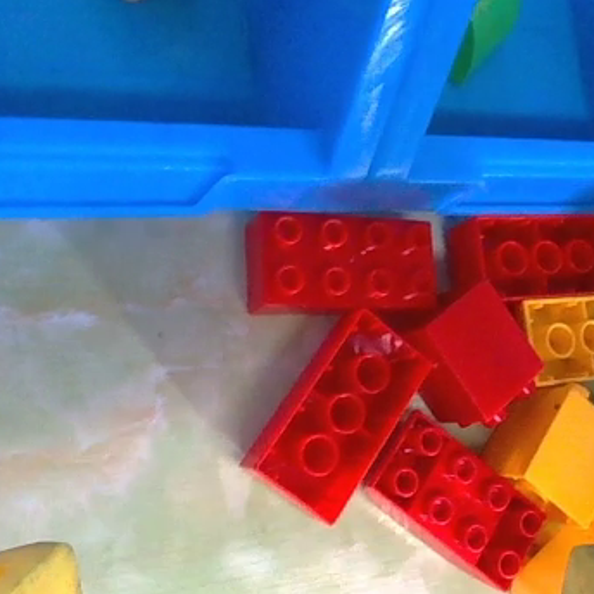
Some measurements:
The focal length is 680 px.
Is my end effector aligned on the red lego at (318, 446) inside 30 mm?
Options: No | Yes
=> No
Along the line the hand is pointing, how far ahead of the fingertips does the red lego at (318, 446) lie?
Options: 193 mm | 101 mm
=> 101 mm
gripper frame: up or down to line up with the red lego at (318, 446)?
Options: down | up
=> down
